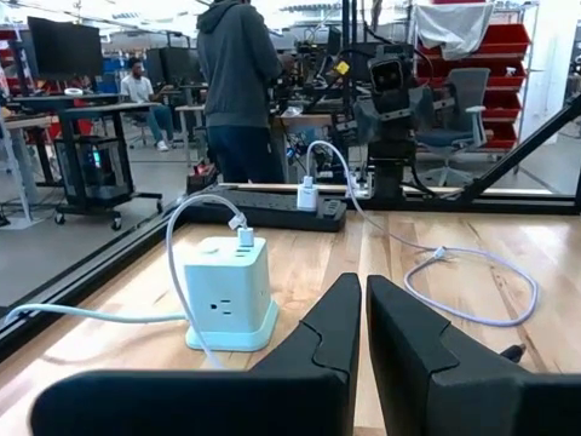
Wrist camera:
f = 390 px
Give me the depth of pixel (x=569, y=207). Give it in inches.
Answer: Close to 26.6 in.
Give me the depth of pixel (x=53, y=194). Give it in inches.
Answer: Close to 167.9 in.
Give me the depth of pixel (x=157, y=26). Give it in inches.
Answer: Close to 182.2 in.
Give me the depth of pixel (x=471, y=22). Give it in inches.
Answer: Close to 126.9 in.
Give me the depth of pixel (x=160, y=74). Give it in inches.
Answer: Close to 183.7 in.
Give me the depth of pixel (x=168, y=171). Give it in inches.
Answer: Close to 189.2 in.
